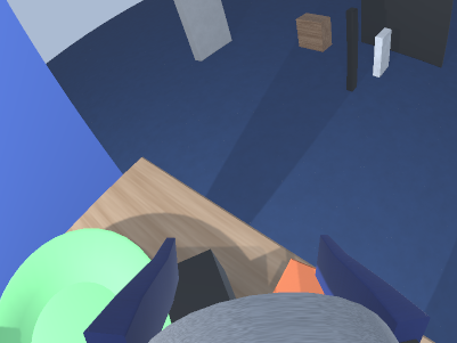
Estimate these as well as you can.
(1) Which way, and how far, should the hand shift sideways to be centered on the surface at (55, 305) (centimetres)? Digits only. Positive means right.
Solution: -16.3
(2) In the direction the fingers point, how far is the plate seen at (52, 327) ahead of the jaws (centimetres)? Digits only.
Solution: 5.4
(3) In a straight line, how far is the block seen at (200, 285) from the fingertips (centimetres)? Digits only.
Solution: 5.4
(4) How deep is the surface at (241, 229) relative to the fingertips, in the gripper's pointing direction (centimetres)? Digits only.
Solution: 9.7
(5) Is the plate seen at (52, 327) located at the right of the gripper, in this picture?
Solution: no
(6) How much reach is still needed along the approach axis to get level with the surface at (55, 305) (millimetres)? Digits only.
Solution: 71
